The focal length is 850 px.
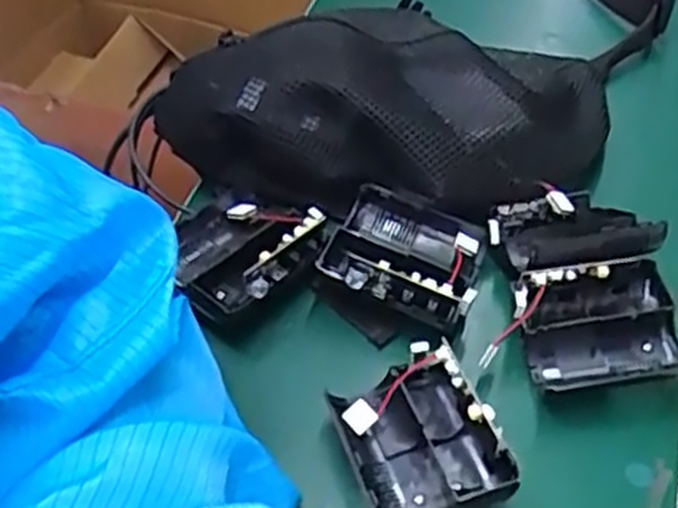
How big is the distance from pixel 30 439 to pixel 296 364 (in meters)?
0.161

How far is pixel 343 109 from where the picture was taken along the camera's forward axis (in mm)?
471

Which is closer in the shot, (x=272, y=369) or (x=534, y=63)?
(x=272, y=369)

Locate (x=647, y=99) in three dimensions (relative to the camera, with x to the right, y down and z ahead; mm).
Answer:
(225, -113, 612)

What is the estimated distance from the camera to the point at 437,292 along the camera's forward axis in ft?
1.399

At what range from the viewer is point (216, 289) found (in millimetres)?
449

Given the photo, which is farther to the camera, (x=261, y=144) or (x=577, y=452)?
(x=261, y=144)

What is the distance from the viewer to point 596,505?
0.394 meters

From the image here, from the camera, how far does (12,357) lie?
1.056 feet

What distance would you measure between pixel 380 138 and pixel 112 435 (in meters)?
0.232

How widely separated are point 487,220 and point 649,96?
0.222 metres

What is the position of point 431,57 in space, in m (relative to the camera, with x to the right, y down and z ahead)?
(0.055, -0.117, 0.504)

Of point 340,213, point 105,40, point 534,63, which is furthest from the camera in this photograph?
point 105,40

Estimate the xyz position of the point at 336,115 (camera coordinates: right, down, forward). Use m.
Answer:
(-0.002, -0.078, 0.475)

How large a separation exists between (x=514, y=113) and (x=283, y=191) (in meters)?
0.141

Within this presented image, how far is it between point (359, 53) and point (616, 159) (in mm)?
244

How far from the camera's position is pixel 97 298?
336 mm

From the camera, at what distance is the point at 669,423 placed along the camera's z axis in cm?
41.2

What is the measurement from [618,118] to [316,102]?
10.36 inches

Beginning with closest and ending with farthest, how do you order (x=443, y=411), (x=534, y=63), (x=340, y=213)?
(x=443, y=411) → (x=340, y=213) → (x=534, y=63)

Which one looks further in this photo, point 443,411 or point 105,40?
point 105,40

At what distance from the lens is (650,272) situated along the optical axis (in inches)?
17.47

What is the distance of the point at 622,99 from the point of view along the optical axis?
0.619 meters
